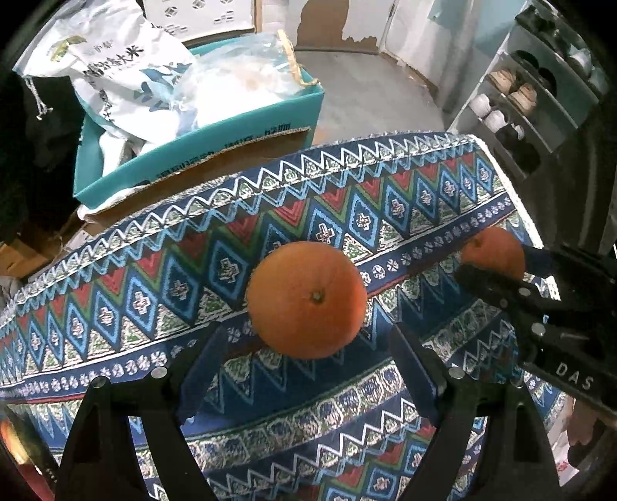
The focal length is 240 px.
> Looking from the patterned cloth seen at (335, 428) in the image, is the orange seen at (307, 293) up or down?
Up.
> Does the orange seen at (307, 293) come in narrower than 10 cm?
Yes.
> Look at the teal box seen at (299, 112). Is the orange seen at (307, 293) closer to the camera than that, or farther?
Closer.
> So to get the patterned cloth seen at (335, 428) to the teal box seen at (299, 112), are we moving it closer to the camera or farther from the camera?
Farther.
